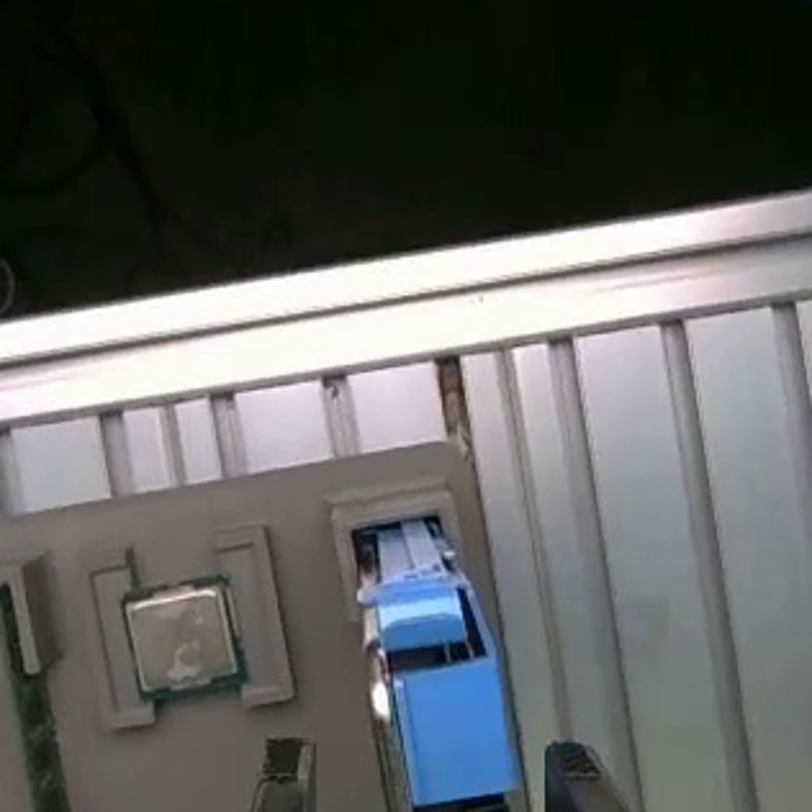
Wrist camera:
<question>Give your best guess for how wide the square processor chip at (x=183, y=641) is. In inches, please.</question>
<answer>around 1.4 in</answer>
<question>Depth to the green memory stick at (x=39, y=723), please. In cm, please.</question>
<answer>around 34.0 cm</answer>
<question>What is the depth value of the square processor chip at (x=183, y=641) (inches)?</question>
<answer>around 13.3 in</answer>
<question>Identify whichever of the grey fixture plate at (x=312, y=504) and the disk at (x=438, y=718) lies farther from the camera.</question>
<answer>the grey fixture plate</answer>
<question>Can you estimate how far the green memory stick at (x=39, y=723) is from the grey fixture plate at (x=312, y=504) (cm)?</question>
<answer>around 11.7 cm</answer>
